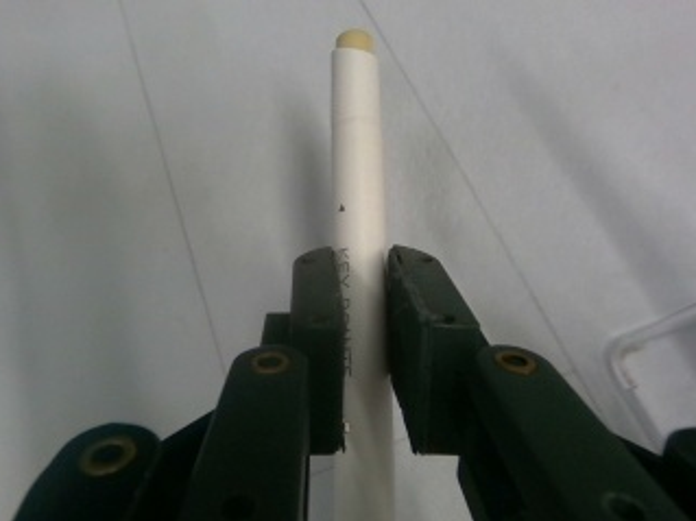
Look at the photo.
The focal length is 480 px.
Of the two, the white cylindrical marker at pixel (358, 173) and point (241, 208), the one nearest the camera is the white cylindrical marker at pixel (358, 173).
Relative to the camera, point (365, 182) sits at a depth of 95 mm.
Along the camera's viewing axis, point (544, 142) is 165 mm out.
